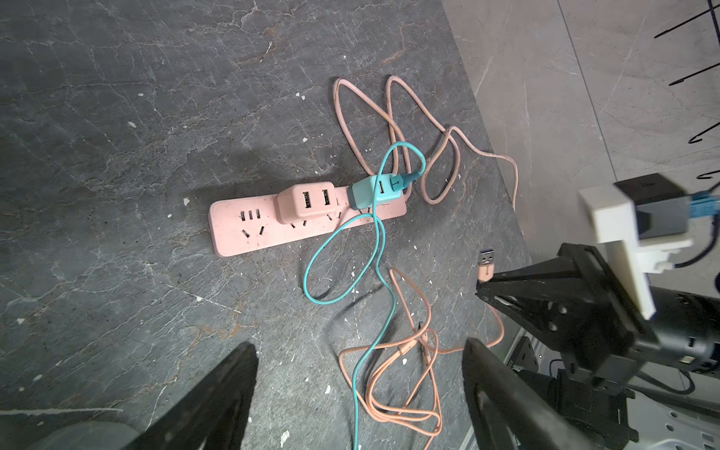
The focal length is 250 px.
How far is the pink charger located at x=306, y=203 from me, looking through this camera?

0.206 m

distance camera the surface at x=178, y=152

0.219 m

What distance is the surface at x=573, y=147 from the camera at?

0.545 m

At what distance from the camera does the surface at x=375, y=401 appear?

0.285 m

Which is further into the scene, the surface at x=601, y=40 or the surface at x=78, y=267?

the surface at x=601, y=40

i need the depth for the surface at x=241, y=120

0.257 m

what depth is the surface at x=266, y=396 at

0.225 m

